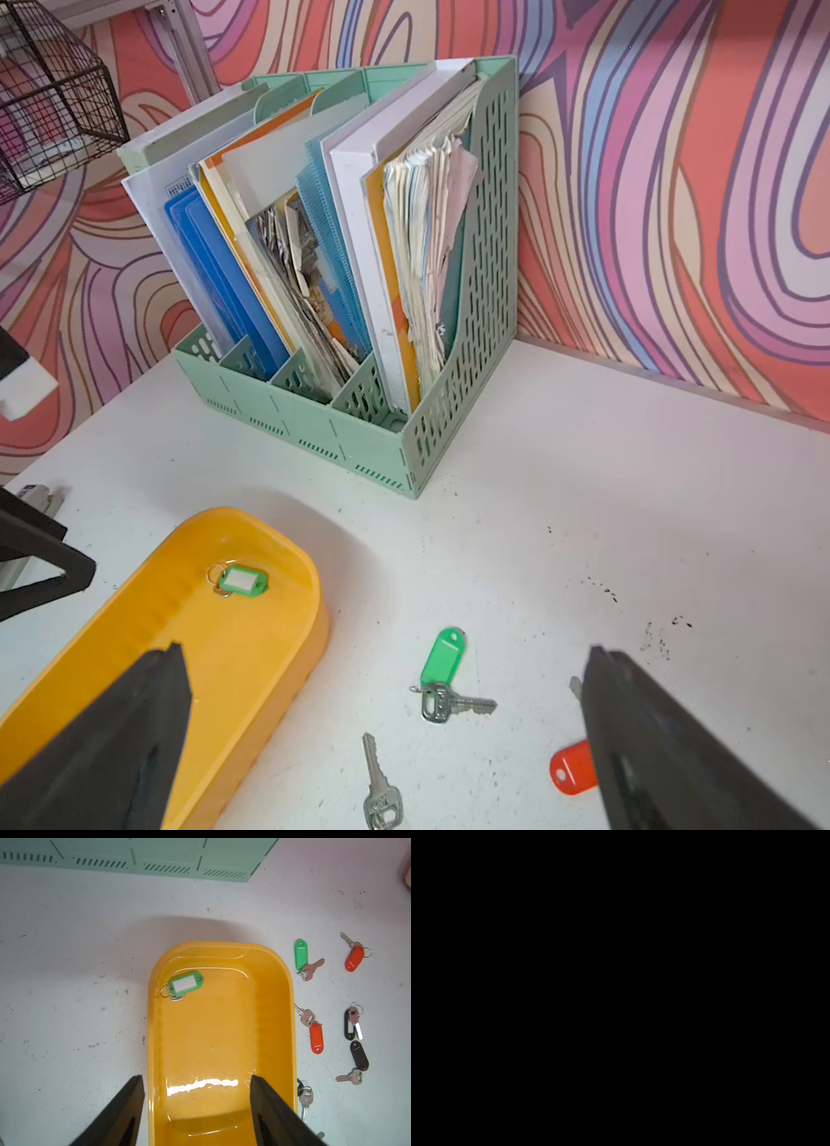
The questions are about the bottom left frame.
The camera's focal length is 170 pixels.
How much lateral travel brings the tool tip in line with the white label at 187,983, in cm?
Looks like 1 centimeter to the left.
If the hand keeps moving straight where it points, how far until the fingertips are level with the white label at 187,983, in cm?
Around 15 centimeters forward.
